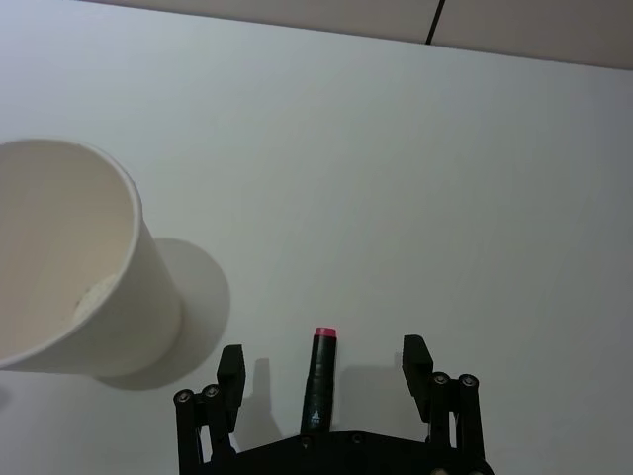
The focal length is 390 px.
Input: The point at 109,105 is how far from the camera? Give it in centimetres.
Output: 31.8 centimetres from the camera.
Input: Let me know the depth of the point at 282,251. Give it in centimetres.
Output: Close to 27.2 centimetres.
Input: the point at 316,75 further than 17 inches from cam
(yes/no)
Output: no
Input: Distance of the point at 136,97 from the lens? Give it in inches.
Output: Approximately 12.7 inches.
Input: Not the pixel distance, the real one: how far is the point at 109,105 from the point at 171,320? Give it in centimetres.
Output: It's about 20.6 centimetres.
